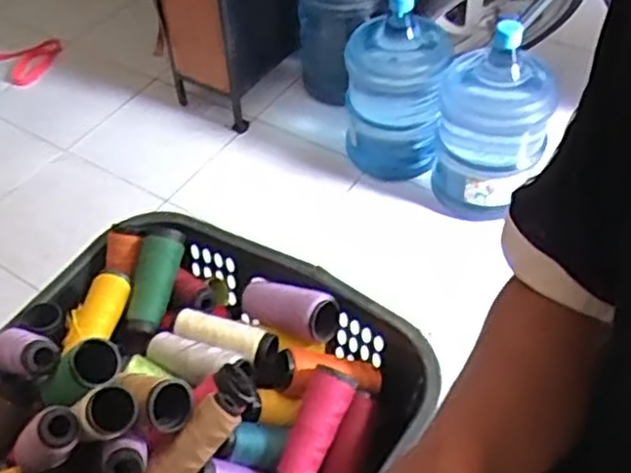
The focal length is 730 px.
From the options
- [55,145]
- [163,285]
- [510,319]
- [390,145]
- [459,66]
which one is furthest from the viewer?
[55,145]

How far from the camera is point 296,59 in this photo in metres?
2.177

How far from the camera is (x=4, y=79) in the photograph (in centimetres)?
225.6

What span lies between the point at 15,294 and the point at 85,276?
1.061 m

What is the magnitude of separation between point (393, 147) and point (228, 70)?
586 mm

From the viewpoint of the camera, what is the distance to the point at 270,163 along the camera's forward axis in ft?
6.648

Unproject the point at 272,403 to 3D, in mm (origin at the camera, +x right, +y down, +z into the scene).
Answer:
(-43, 165, 723)

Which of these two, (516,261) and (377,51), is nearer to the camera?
(516,261)

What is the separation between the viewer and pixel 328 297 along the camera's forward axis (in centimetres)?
75.3

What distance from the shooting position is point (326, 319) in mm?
757

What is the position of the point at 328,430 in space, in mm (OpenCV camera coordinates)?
(12, 180, 679)

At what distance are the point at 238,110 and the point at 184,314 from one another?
141.5 cm

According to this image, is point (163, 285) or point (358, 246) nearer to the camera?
point (163, 285)

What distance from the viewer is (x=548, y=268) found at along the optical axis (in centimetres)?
40.7

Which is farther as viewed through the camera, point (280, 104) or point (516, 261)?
point (280, 104)

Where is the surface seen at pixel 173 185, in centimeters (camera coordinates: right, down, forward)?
(-38.5, -13.9, 196.5)

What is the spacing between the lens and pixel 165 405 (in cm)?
62.8

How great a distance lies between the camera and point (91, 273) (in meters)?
0.804

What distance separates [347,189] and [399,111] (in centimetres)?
25.4

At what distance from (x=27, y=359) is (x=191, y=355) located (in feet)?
0.531

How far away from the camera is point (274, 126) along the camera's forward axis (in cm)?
209.9

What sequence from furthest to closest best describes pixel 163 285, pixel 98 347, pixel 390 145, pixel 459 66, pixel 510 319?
pixel 390 145, pixel 459 66, pixel 163 285, pixel 98 347, pixel 510 319

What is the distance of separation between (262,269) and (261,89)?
4.551 ft
